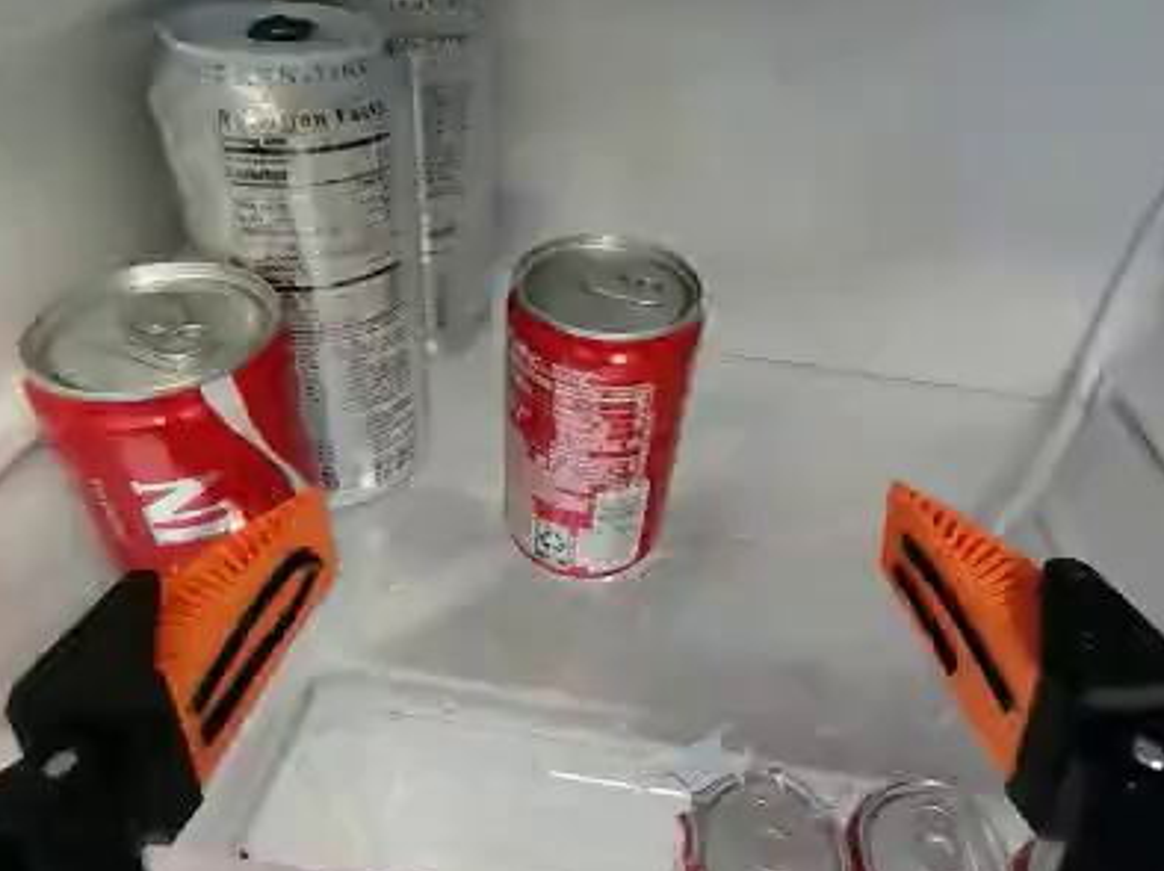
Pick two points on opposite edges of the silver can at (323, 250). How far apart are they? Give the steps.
Real size ≈ 16.3 cm
Endpoints: (251, 2), (393, 486)
Size in the image = √((393 - 251)² + (486 - 2)²) = 504 px
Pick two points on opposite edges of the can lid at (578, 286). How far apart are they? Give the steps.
Real size ≈ 5.4 cm
Endpoints: (512, 286), (701, 286)
Size in the image = 701 - 512 = 189 px
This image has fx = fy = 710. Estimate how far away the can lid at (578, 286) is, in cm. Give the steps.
Depth = focal length · real size / size in the image = 710 · 5.4 / 189 = 20.3 cm
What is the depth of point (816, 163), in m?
0.313
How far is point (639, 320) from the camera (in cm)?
18.8
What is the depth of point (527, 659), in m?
0.389
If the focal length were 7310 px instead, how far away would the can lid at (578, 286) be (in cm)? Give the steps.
Depth = focal length · real size / size in the image = 7310 · 5.4 / 189 = 208.9 cm
